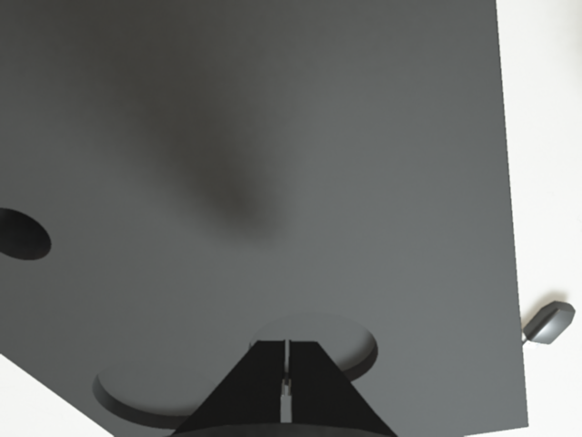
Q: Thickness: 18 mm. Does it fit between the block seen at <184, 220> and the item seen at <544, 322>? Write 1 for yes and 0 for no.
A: 0
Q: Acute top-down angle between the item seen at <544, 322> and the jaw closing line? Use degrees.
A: 80
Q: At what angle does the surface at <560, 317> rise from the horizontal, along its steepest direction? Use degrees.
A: 11
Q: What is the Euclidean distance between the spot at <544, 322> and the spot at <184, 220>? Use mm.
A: 161
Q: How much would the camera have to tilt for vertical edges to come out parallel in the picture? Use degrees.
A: 52
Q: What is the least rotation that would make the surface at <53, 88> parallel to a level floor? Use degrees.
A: 0
